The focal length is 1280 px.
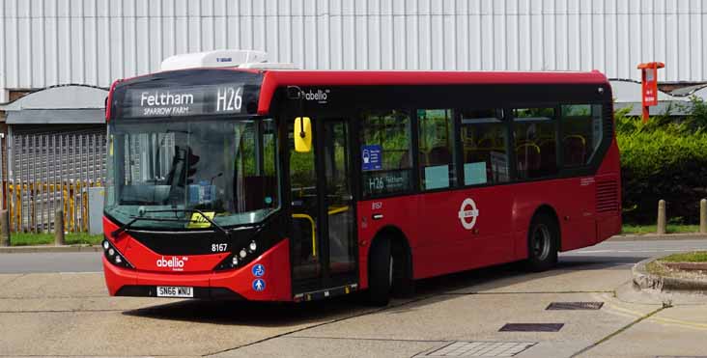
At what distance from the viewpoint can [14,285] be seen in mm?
17922

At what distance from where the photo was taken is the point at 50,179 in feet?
100

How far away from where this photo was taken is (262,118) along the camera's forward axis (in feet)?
45.1

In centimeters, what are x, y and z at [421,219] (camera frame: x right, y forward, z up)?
(85, 1606, -51)

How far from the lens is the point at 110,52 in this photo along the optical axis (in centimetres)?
4119

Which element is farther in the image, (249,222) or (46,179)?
(46,179)

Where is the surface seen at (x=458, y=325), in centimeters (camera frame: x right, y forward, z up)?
(109, 1334, -153)

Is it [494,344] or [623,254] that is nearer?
[494,344]

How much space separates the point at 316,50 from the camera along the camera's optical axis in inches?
1622

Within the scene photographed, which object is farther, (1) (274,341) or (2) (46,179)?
(2) (46,179)

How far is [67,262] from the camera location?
74.6 feet

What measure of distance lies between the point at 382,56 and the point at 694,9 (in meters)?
10.4

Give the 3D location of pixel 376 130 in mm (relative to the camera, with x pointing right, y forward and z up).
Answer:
(272, 15320, 578)

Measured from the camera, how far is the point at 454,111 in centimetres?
1686

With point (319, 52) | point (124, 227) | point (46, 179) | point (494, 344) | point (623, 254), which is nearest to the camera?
point (494, 344)

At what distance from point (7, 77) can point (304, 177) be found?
96.0 ft

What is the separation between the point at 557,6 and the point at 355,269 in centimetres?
2846

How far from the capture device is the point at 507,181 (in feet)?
58.7

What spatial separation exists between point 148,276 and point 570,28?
1170 inches

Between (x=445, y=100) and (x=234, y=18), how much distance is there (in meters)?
25.2

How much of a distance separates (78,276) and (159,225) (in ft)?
17.2

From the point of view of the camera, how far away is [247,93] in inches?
546

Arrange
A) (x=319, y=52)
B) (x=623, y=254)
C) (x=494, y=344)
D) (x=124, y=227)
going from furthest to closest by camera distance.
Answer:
(x=319, y=52) → (x=623, y=254) → (x=124, y=227) → (x=494, y=344)
